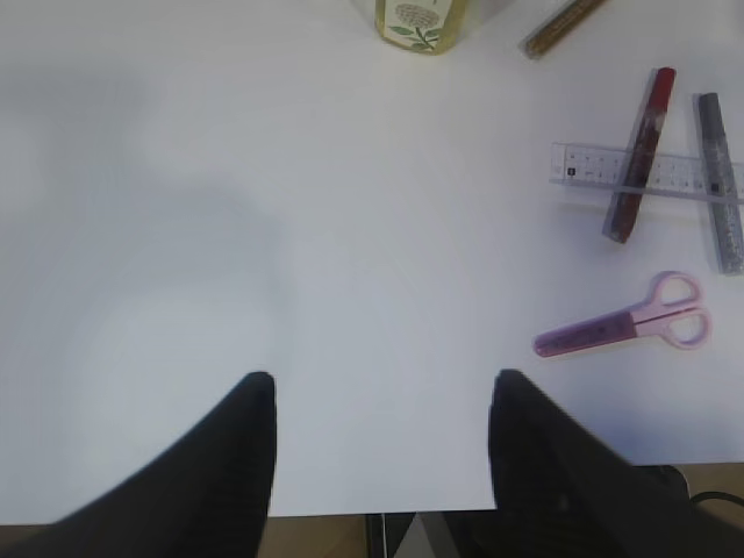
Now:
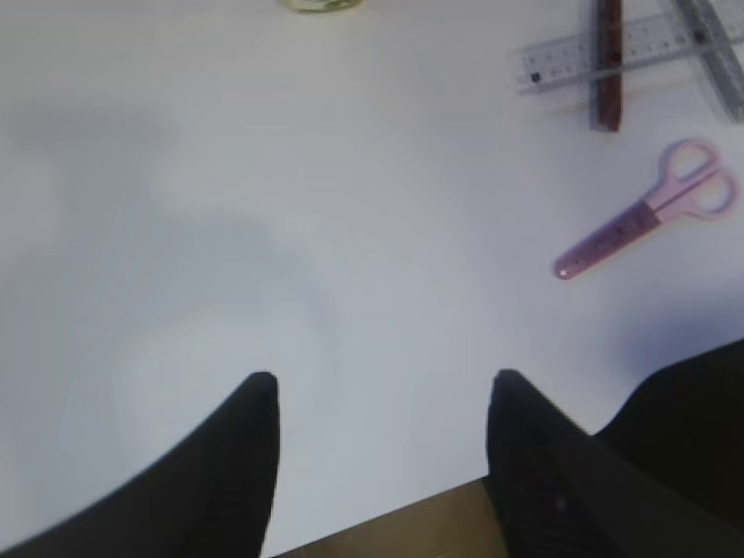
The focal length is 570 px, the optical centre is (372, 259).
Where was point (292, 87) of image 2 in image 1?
[356, 102]
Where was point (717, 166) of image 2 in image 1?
[698, 304]
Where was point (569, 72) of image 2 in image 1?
[599, 177]
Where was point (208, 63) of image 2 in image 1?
[289, 53]
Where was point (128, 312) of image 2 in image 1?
[128, 248]
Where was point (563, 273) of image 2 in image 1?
[540, 350]
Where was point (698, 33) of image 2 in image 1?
[714, 184]
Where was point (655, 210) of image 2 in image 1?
[635, 323]
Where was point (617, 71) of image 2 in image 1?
[640, 191]
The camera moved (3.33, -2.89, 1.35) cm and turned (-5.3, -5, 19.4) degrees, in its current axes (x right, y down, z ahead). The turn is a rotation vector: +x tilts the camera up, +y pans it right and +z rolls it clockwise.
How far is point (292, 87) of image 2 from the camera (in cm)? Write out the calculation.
Same point in image 1: (356, 102)
Lens distortion: small
Corrected for the turn = (356, 102) rotated by (5.3, 5, -19.4) degrees = (343, 51)
Disparity in x = 343 - 292 = 51 px
Pixels from centre = 343 - 372 = -29 px
Depth = (focal length * move right - pixels from centre * move ahead) / disparity = (570 * 3.33 - (-29) * 1.35) / 51 = (1898.1 - (-39.15)) / 51 = 1937.25 / 51 = 38.0 cm
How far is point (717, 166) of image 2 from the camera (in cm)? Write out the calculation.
Same point in image 1: (698, 304)
Lens distortion: small
Corrected for the turn = (698, 304) rotated by (5.3, 5, -19.4) degrees = (756, 127)
Disparity in x = 756 - 717 = 39 px
Pixels from centre = 756 - 372 = 384 px
Depth = (focal length * move right - pixels from centre * move ahead) / disparity = (570 * 3.33 - 384 * 1.35) / 39 = (1898.1 - 518.4) / 39 = 1379.7 / 39 = 35.4 cm
